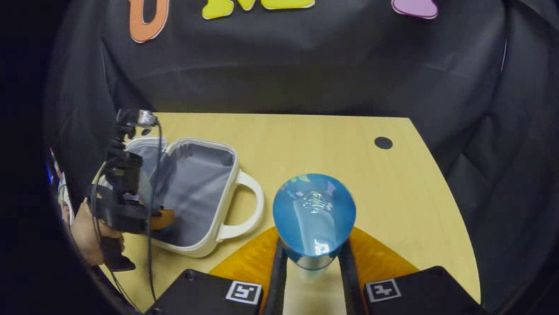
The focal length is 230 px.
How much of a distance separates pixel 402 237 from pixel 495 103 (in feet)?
2.51

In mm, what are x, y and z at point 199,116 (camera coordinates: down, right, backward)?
(-163, -294, -798)

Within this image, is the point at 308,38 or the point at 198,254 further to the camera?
the point at 308,38

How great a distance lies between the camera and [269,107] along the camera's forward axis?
2.554 ft

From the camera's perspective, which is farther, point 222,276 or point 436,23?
point 436,23

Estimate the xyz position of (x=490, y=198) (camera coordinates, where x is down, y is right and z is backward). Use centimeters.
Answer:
(24.0, 94.0, -70.6)

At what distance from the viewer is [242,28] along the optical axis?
585 millimetres

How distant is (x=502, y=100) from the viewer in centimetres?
55.3

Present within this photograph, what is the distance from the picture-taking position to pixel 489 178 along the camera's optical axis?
71.0cm

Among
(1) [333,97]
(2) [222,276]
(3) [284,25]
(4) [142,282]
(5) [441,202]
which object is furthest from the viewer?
(1) [333,97]

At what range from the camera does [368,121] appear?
0.70 meters

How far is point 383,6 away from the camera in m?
0.45

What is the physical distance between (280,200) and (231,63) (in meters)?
0.69

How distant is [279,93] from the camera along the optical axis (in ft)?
2.39

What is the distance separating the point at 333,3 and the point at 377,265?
0.66 metres

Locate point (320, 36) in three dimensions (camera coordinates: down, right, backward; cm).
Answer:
(-38.1, 10.5, -55.7)

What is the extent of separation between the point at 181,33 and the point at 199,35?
2.63 inches

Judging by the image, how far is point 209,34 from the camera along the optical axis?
610 mm

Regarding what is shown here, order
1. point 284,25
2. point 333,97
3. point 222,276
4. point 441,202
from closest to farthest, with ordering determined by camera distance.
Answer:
point 222,276
point 441,202
point 284,25
point 333,97

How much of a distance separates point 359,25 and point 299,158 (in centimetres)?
44.9

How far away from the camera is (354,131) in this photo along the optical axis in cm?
66.4

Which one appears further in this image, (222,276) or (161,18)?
(161,18)

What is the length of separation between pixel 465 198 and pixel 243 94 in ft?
3.83
